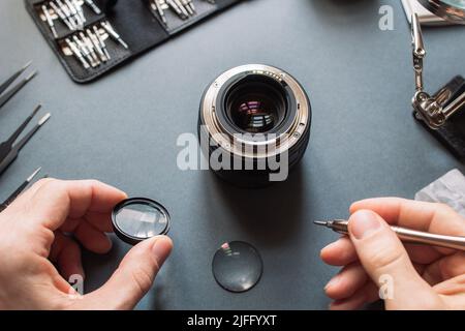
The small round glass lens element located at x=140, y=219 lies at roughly 49 centimetres from the camera.
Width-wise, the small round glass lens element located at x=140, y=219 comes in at 4 centimetres.
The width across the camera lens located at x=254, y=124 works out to 7 centimetres.
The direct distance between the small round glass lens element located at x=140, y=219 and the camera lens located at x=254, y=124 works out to 10 centimetres.
